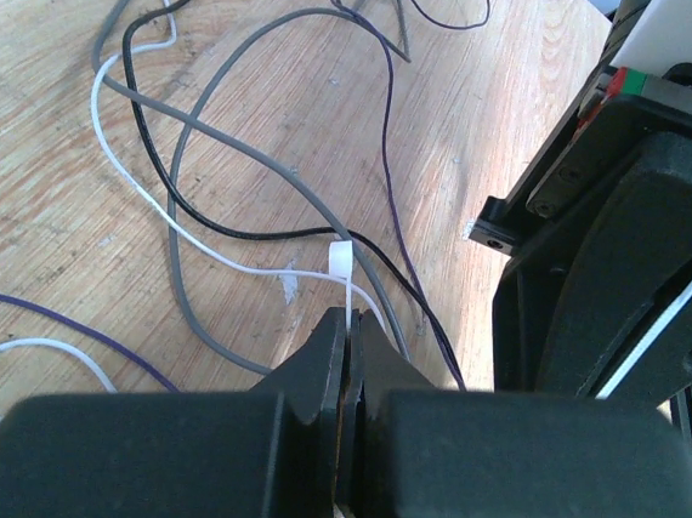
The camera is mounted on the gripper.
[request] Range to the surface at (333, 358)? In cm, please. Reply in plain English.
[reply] Along the camera's viewing axis, the surface at (333, 358) is 10.0 cm out.
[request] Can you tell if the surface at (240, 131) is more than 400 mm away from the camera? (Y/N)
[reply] N.
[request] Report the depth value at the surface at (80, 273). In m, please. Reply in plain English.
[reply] From where the picture was taken, the surface at (80, 273) is about 0.149 m away.
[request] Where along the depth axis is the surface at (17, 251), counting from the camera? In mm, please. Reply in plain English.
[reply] In camera coordinates, the surface at (17, 251) has a depth of 142 mm.
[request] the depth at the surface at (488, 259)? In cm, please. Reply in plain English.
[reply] The surface at (488, 259) sits 25.6 cm from the camera.
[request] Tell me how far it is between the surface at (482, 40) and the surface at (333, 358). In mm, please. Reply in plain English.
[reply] The 3D distance between the surface at (482, 40) and the surface at (333, 358) comes to 339 mm.
